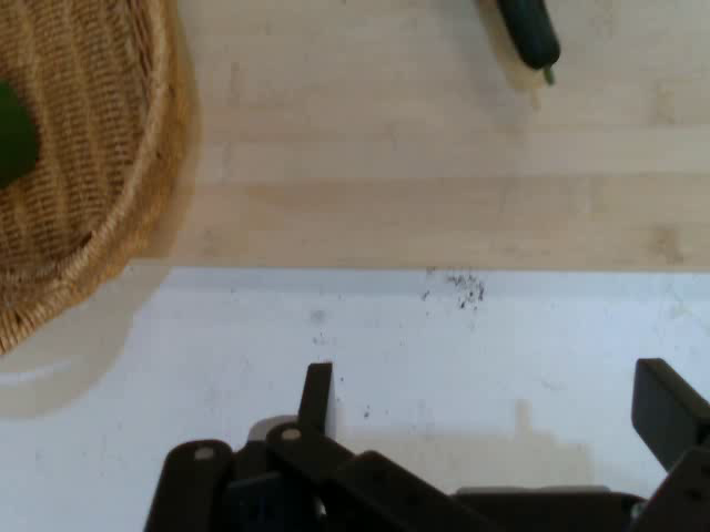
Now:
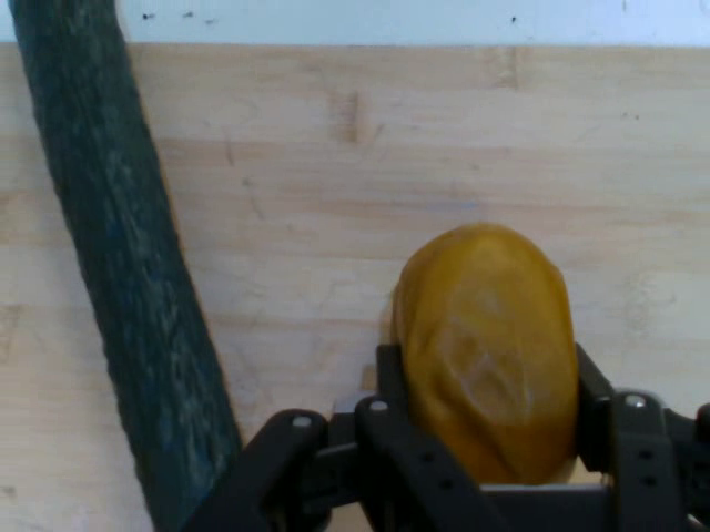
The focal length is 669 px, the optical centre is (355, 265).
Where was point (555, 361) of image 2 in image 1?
out of view
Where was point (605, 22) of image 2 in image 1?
out of view
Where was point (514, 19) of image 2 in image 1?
out of view
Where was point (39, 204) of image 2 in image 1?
out of view
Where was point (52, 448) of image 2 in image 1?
out of view
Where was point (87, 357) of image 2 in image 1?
out of view
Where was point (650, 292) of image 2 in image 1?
out of view
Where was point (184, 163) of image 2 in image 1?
out of view
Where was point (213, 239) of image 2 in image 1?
out of view
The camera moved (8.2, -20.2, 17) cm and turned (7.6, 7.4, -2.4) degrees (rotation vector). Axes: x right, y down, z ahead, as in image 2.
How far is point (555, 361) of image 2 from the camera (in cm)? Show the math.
In image 1: out of view, so can't triangulate
Estimated depth ≈ 15.4 cm
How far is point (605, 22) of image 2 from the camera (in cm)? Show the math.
In image 1: out of view, so can't triangulate
Estimated depth ≈ 28.9 cm
